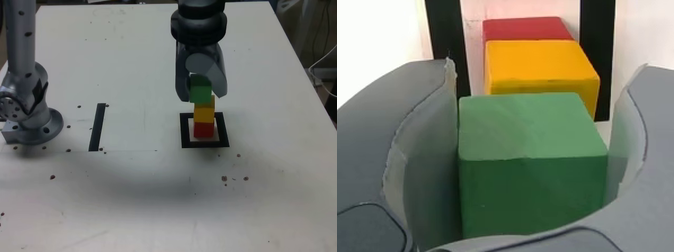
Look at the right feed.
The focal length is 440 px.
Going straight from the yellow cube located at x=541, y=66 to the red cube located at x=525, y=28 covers 4.9 cm.
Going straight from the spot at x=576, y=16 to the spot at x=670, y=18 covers 5.0 cm.
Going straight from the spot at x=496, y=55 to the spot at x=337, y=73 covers 10.5 cm.
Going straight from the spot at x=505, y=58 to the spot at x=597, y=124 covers 10.7 cm.
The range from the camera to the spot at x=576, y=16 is 23.2 cm.
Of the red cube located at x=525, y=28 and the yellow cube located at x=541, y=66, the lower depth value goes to the yellow cube.
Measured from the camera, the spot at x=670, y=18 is 23.8 cm away.
